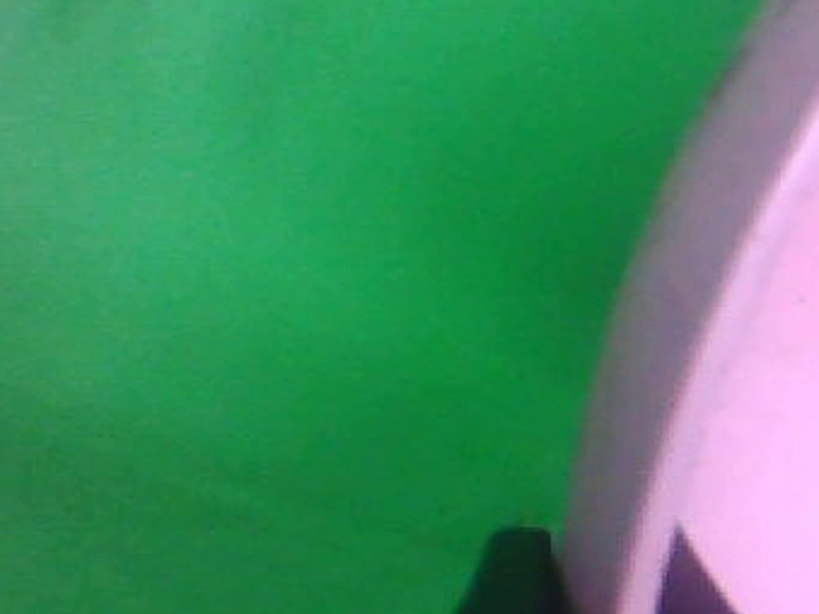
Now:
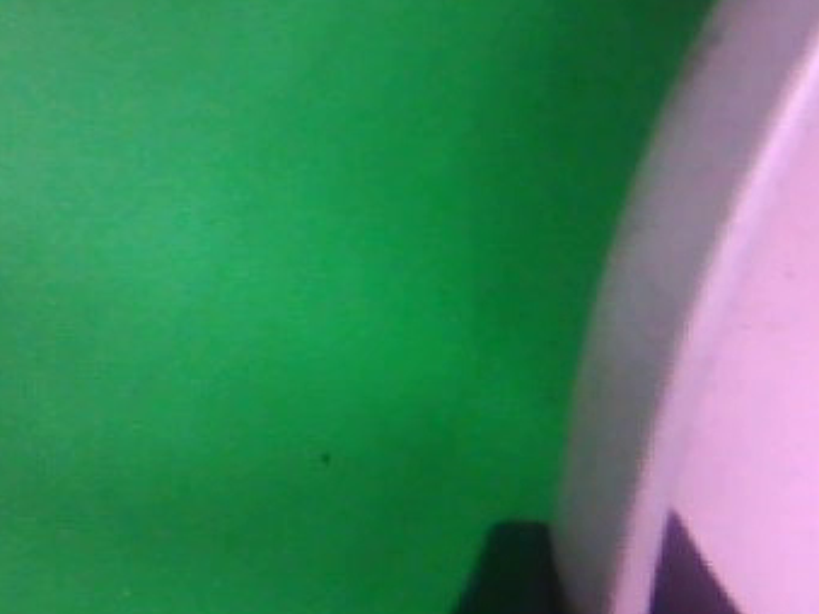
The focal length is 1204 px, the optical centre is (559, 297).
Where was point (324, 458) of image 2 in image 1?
out of view
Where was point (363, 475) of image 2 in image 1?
out of view
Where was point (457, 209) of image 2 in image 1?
out of view
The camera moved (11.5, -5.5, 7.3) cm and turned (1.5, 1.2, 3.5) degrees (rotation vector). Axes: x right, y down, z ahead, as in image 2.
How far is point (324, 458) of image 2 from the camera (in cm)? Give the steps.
In image 1: out of view, so can't triangulate
Estimated depth ≈ 21.9 cm
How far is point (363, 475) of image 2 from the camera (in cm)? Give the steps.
In image 1: out of view, so can't triangulate
Estimated depth ≈ 22.3 cm
